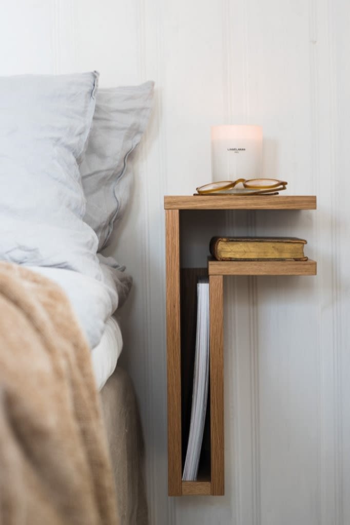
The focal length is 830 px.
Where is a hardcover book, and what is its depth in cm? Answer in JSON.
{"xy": [257, 248], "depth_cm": 117.4}
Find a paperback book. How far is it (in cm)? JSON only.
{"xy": [199, 384], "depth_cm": 119.3}
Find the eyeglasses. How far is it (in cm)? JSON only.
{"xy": [244, 187], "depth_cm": 124.1}
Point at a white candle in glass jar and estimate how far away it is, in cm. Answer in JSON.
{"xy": [236, 152], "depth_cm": 126.7}
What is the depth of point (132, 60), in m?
1.364
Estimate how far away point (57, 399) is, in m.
0.740
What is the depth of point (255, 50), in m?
1.363
